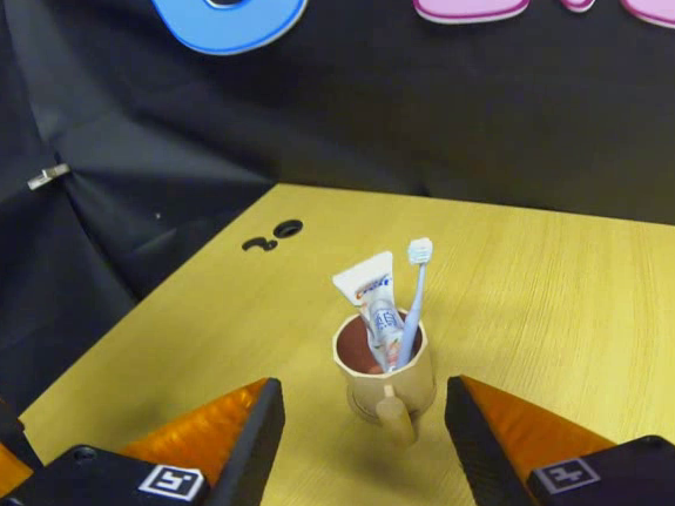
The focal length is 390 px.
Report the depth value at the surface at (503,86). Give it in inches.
13.8 in

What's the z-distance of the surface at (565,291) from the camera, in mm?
384 mm

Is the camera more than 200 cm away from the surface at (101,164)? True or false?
false

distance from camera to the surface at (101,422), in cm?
42.3 cm

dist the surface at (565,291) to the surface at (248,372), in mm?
389 mm

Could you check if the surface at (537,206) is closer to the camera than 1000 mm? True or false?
true

